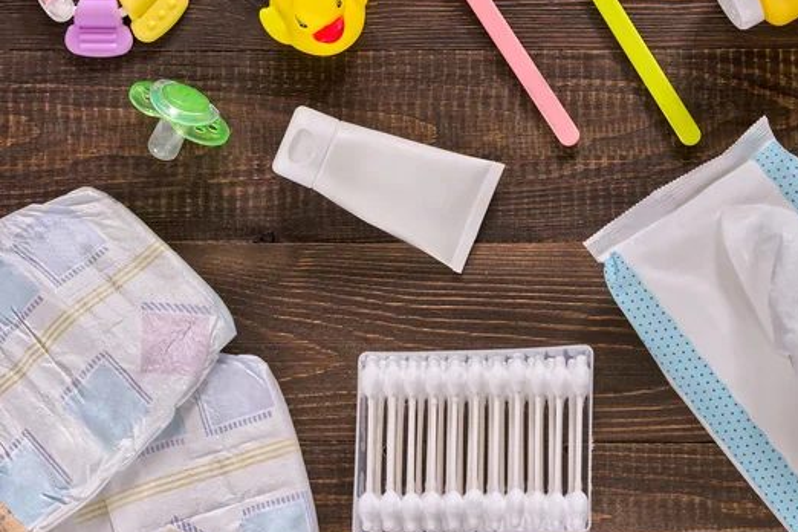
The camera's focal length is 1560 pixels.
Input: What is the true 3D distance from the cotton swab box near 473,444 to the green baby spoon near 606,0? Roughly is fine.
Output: 0.20 m.
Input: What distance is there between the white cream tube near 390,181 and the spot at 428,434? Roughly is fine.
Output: 0.11 m.
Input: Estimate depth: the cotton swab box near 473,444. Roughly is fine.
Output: 0.67 m.
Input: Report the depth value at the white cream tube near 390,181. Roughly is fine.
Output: 0.69 m.
